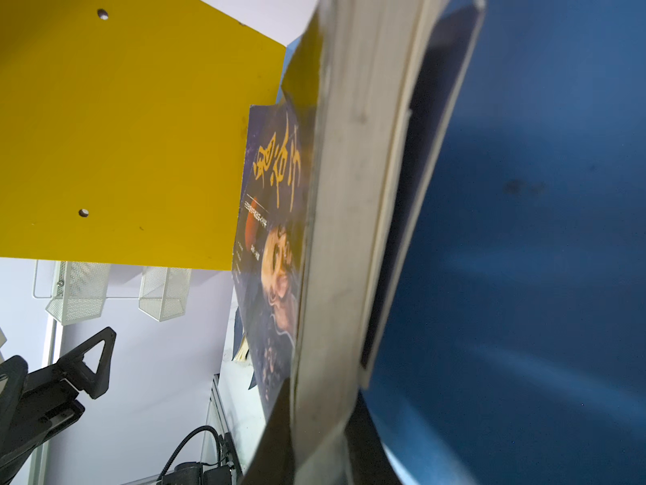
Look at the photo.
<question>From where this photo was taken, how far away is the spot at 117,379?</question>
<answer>729 millimeters.</answer>
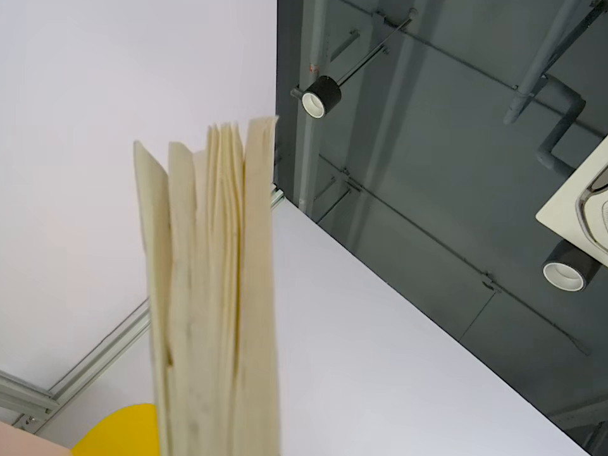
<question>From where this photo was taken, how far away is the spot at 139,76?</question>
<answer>439 millimeters.</answer>
